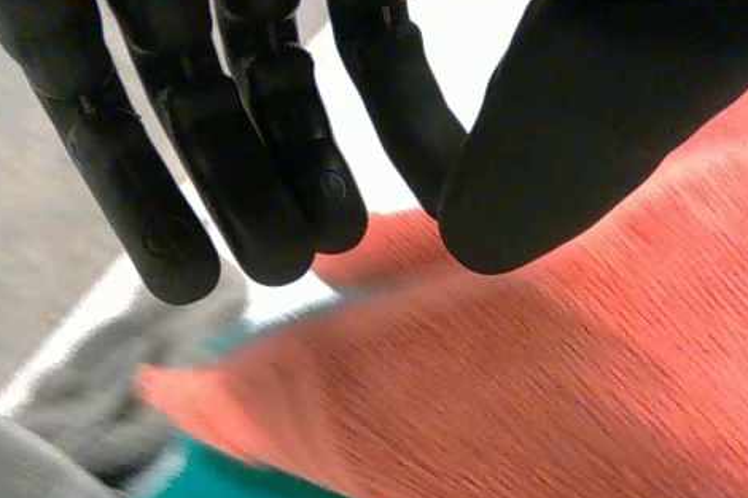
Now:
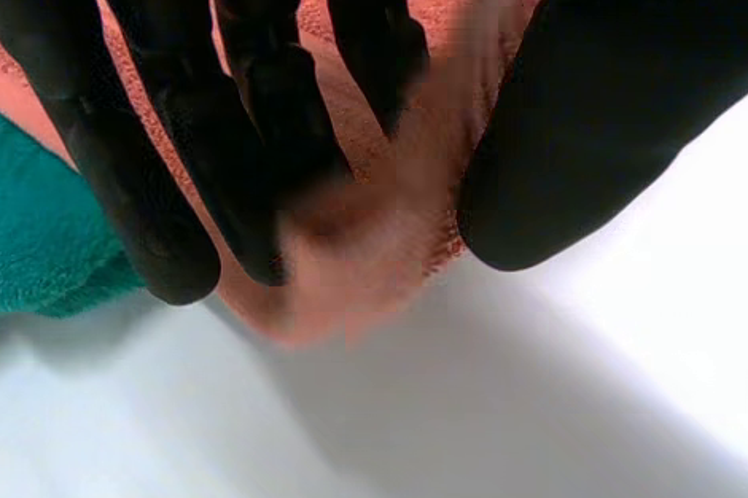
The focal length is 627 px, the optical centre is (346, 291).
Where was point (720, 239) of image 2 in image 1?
out of view
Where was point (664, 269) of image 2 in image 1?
out of view
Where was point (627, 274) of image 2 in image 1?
out of view
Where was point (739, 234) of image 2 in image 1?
out of view
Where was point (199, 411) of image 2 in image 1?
out of view
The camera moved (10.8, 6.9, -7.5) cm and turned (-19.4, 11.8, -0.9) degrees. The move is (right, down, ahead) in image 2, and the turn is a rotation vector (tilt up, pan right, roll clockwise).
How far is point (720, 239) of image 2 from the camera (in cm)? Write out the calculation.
Match in image 1: out of view, so can't triangulate
Depth by eye ~ 20.6 cm
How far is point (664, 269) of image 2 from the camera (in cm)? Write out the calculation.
Match in image 1: out of view, so can't triangulate
Depth by eye ~ 20.9 cm
